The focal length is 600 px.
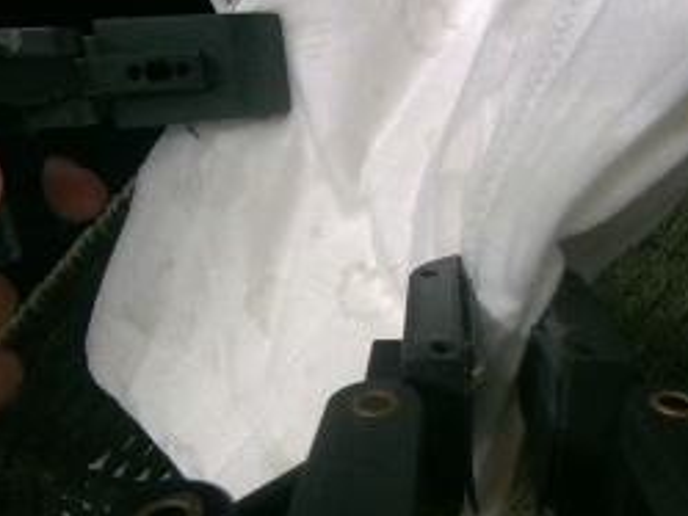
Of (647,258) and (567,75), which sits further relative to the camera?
(647,258)

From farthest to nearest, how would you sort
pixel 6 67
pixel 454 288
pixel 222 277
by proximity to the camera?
pixel 222 277 > pixel 6 67 > pixel 454 288

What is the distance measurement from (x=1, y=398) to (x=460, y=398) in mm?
148

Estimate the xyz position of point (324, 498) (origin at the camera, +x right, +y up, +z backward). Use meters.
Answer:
(-0.002, -0.022, -0.055)

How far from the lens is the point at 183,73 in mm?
142

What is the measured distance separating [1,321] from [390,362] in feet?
0.44

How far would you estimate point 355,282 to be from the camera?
14.3 centimetres

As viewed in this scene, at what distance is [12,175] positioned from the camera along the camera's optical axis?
16.1 centimetres

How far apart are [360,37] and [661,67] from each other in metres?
0.08

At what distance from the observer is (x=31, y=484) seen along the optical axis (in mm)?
263

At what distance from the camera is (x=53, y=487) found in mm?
262

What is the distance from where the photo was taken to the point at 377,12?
5.27 inches

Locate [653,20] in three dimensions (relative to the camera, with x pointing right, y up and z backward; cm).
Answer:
(3.9, 3.0, -7.2)

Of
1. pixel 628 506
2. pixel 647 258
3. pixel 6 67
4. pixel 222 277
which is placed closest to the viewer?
pixel 628 506

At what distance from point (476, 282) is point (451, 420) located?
0.96 inches

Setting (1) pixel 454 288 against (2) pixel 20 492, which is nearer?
(1) pixel 454 288

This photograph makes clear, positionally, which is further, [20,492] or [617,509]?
[20,492]

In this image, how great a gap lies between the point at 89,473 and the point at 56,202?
0.15 metres

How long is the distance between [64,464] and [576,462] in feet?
0.82

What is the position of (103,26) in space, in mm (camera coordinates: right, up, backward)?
(-51, 50, -138)

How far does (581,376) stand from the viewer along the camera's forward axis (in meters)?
0.07

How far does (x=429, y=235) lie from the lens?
4.69 inches

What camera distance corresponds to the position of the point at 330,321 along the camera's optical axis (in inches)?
5.75
